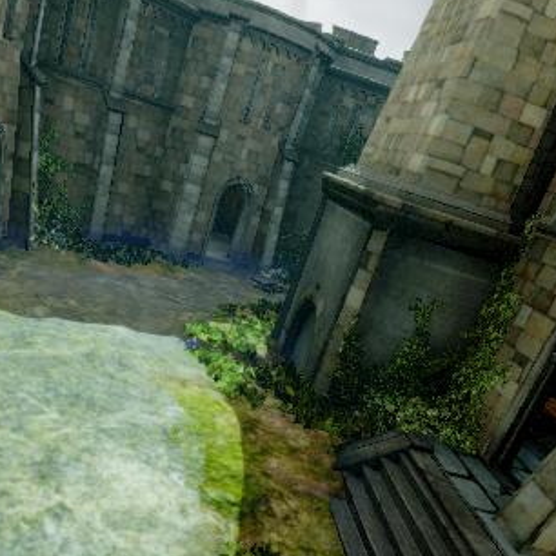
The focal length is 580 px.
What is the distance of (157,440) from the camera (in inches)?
376

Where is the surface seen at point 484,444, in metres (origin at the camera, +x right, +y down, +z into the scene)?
(4.05, 3.38, 11.72)

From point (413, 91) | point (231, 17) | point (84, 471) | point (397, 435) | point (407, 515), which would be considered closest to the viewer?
point (84, 471)

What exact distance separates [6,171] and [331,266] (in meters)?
11.1

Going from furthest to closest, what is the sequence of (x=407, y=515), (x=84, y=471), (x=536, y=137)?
(x=536, y=137) → (x=407, y=515) → (x=84, y=471)

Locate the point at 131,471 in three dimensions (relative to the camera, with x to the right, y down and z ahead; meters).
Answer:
(-2.28, 3.01, 8.48)

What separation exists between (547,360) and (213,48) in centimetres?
1931

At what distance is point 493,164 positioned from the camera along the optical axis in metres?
12.7

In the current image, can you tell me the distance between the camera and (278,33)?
997 inches

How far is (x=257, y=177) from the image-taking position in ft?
89.1

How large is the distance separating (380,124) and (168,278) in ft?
31.5

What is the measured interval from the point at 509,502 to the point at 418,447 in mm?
2104

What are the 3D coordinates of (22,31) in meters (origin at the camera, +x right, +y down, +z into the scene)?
(-7.79, -7.29, 18.12)

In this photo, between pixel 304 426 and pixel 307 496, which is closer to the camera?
pixel 307 496

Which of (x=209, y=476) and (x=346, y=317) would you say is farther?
(x=346, y=317)

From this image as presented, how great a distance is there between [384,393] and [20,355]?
25.9ft

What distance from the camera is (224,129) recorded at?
25916 mm

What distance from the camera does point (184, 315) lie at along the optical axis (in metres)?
17.3

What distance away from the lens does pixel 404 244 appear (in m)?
12.5

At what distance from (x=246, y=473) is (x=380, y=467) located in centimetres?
270

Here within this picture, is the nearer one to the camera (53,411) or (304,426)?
(53,411)

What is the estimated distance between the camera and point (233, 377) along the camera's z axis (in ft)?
41.3

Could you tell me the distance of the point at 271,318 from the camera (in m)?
19.5
